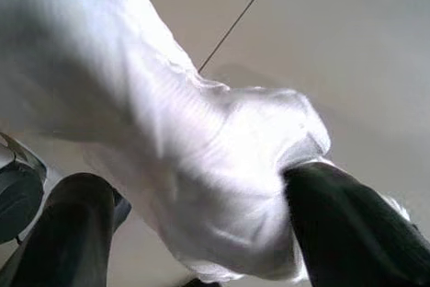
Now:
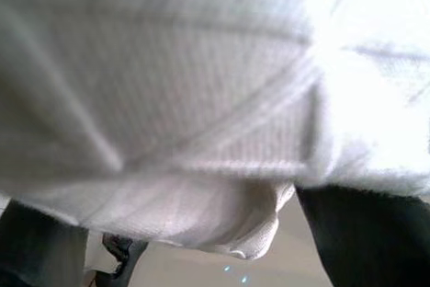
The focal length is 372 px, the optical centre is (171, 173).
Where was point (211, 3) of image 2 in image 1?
out of view
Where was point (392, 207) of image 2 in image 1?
on the gripper
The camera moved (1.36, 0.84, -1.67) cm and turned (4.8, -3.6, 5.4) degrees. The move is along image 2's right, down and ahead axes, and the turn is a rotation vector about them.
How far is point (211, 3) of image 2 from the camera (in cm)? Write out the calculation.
Same point in image 1: out of view, so can't triangulate
Estimated depth ≈ 6.1 cm
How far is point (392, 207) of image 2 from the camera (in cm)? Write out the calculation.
Same point in image 1: it moves with the camera, so can't triangulate
Estimated depth ≈ 6.7 cm
